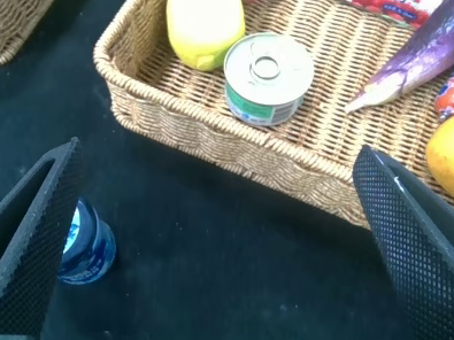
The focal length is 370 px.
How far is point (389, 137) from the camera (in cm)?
30.2
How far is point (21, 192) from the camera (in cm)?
9.8
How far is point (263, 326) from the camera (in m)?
0.252
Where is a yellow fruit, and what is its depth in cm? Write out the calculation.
Pixel: (205, 1)
Opposite edges: (167, 19), (244, 19)
Size in the image = 244 - 167 = 77 px
Real size ~ 6.0 cm
Distance from the camera = focal length * real size / size in the image = 370 * 6.0 / 77 = 28.8 cm
